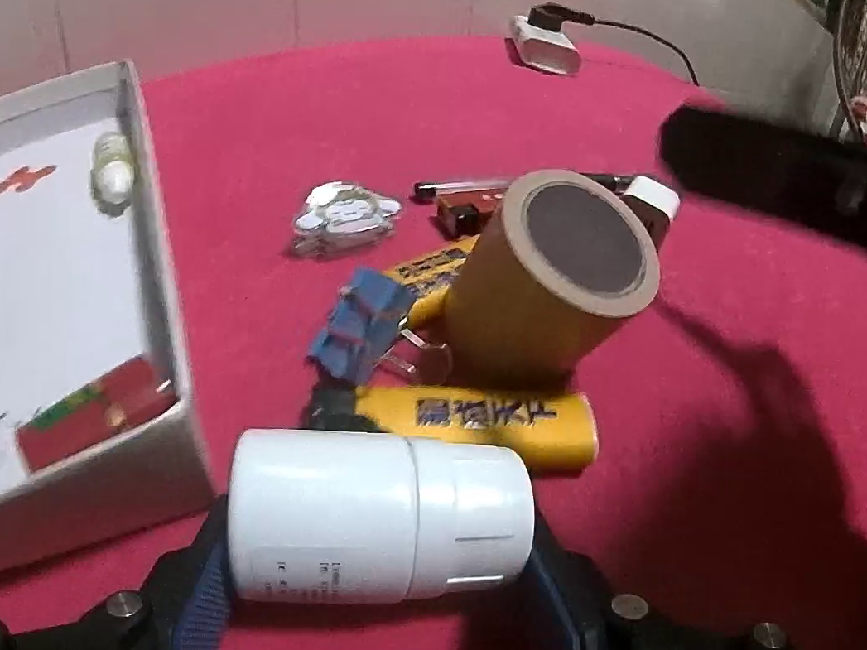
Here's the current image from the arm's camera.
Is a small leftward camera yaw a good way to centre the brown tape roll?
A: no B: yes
A
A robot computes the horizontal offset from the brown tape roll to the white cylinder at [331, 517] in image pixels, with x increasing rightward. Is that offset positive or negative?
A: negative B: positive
A
